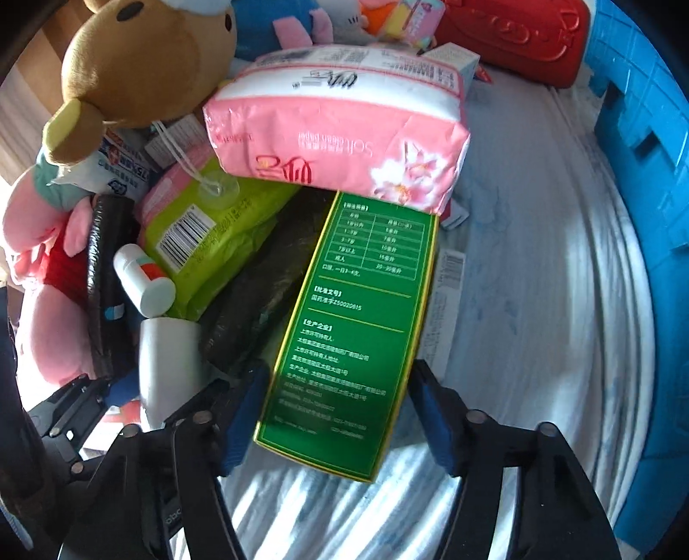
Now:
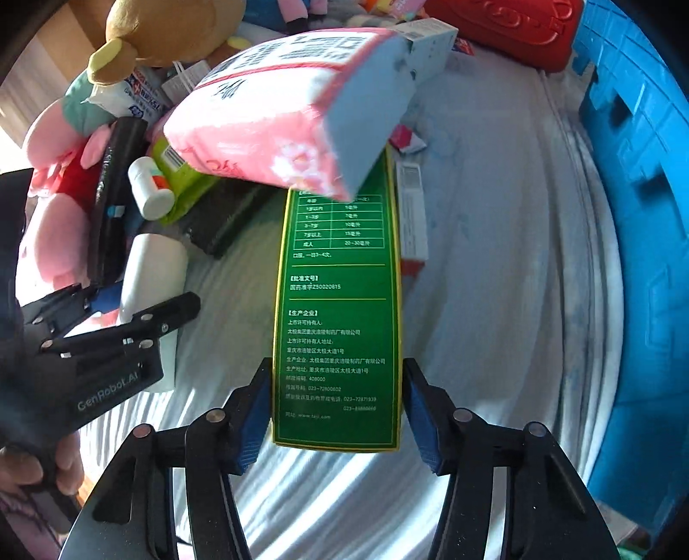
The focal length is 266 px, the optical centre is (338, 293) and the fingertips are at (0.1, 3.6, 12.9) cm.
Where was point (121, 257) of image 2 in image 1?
[130, 357]
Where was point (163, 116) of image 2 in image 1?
[153, 187]
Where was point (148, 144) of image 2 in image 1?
[139, 226]
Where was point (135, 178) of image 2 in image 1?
[123, 269]
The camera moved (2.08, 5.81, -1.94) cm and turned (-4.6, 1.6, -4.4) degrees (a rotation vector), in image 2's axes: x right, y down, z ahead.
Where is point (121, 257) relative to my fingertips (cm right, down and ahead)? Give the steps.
Same point in image 1: (130, 357)
Lens distortion: too large to triangulate
Depth by eye ~ 17.8 cm
Right of the camera ~ -19.6 cm
Down from the camera ~ -3.2 cm
Offset = (right, down, depth) - fingertips = (-19.6, -3.2, 17.8) - (0.1, 3.6, 12.9) = (-19.7, -6.8, 4.9) cm
Between the fingers? no
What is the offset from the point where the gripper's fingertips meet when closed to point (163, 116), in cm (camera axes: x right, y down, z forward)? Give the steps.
Same point in image 1: (153, 187)
Lens distortion: too large to triangulate
Depth by eye ~ 15.4 cm
Right of the camera ~ -15.2 cm
Down from the camera ~ -15.4 cm
Offset = (right, down, depth) - fingertips = (-15.2, -15.4, 15.4) - (0.1, 3.6, 12.9) = (-15.3, -19.0, 2.5) cm
Between the fingers? no
